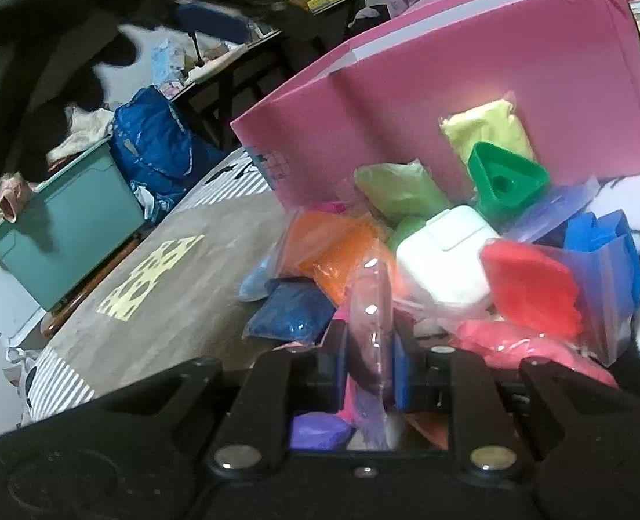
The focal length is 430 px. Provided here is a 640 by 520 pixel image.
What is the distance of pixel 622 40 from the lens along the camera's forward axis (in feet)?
0.469

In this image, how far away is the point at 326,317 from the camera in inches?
9.03

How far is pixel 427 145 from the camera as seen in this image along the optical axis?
0.777ft

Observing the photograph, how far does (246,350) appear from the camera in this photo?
0.851 feet

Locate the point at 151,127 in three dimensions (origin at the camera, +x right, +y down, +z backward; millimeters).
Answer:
(-542, -404, -1243)

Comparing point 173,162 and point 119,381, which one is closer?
point 119,381

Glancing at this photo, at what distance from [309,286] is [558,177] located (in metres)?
0.153

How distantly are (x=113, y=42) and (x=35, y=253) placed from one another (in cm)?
111.7

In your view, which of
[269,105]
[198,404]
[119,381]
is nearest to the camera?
[198,404]

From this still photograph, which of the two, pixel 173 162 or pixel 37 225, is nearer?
pixel 37 225

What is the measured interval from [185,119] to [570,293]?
1570 mm

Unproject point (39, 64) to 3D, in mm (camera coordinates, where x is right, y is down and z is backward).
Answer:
(-116, -75, -134)

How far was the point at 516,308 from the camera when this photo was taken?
15.3 centimetres

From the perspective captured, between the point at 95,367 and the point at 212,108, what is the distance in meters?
1.623

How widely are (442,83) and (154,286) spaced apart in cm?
36.6

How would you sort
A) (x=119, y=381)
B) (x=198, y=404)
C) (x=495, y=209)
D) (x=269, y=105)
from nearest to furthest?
1. (x=198, y=404)
2. (x=495, y=209)
3. (x=269, y=105)
4. (x=119, y=381)

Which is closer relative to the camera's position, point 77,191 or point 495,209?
point 495,209

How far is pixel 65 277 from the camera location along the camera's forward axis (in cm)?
110.0

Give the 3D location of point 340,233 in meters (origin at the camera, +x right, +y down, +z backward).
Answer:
(0.011, -0.014, -0.232)

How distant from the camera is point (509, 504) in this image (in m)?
0.047

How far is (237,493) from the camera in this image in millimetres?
52

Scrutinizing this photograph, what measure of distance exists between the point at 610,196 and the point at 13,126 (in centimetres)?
28.7

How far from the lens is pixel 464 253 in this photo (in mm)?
177
